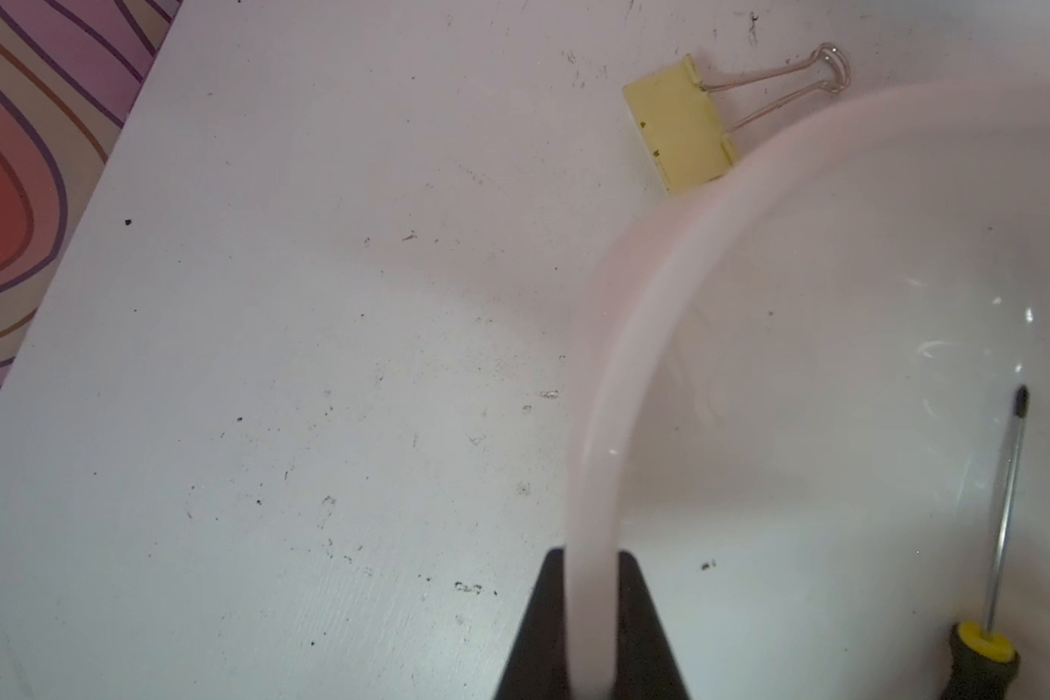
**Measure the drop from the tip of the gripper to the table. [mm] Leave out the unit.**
121

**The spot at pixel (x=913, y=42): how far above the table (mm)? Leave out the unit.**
0

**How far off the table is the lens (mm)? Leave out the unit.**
222

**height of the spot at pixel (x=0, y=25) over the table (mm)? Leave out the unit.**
27

